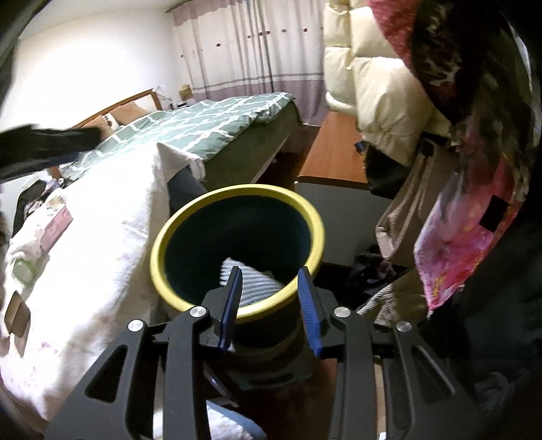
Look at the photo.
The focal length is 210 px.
The picture puts the spot at column 192, row 359 at a depth of 5 cm.
From the viewpoint of this photo, the spot at column 161, row 339 is 6 cm away.
The spot at column 311, row 50 sits deeper in the scene than the spot at column 105, row 292, by 185 cm.
The estimated depth of the spot at column 254, row 192 from the camera is 35 cm.
In the comparison between the spot at column 259, row 100 and the spot at column 422, row 204, the closer to the camera is the spot at column 422, row 204.
